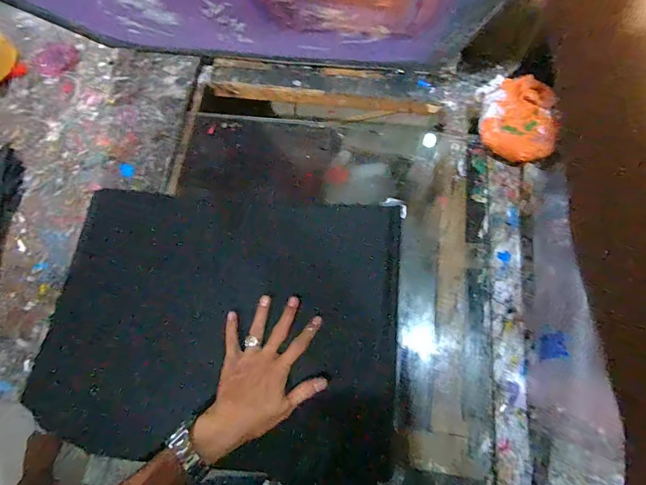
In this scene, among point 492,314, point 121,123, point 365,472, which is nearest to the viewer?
point 365,472

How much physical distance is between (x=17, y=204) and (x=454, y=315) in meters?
0.696

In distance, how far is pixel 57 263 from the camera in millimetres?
543

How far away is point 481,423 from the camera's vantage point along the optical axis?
46.7cm

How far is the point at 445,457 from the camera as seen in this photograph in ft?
1.496

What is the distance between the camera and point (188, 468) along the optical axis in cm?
40.1

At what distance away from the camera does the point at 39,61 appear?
65.4 centimetres

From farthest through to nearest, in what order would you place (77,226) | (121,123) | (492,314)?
1. (121,123)
2. (77,226)
3. (492,314)

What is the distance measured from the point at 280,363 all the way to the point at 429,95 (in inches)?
19.53

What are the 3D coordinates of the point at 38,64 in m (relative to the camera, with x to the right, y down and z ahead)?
(-0.518, -0.324, 0.653)

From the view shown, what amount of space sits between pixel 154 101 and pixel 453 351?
2.048ft

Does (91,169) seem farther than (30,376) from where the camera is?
Yes

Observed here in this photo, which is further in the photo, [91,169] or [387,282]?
[91,169]

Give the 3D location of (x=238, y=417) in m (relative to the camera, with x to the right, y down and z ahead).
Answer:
(-0.102, 0.211, 0.439)

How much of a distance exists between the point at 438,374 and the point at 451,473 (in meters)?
0.114

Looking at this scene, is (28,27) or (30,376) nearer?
(30,376)

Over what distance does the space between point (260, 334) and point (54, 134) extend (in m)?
0.497

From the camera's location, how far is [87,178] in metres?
0.587

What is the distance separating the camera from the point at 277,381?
0.467m

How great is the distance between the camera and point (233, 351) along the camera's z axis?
48.0 centimetres

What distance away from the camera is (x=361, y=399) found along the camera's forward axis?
0.490 meters

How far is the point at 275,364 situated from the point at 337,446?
0.431ft

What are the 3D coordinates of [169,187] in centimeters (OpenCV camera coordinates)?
(-25.2, -8.9, 59.2)
